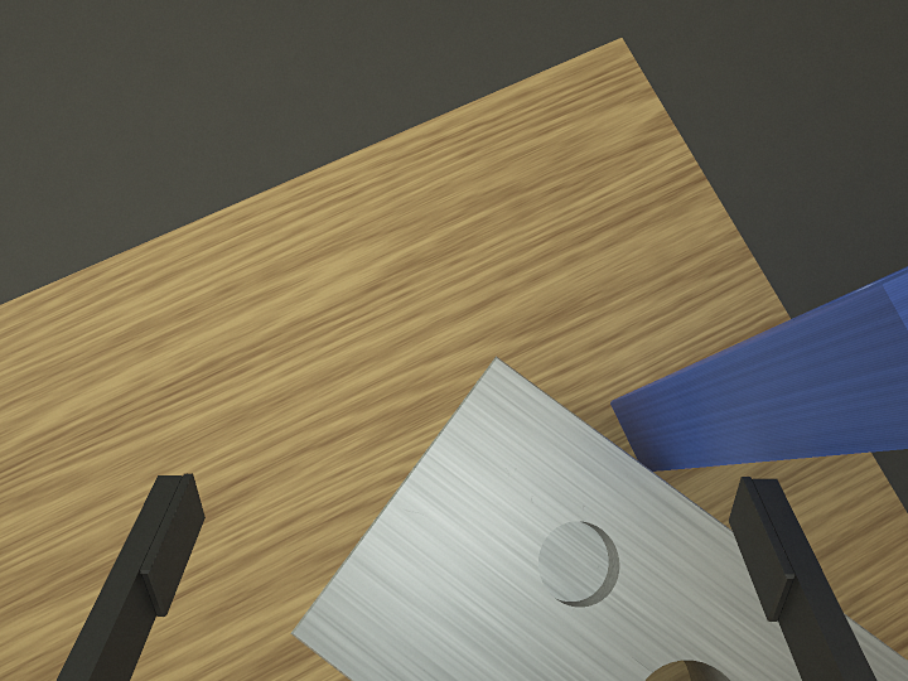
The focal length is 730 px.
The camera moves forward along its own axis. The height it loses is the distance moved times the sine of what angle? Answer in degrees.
77

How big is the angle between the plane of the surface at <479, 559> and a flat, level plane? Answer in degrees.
0

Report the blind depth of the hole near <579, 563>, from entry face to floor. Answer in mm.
9

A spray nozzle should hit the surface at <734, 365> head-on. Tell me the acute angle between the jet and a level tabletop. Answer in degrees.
0

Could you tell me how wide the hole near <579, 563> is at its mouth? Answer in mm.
20

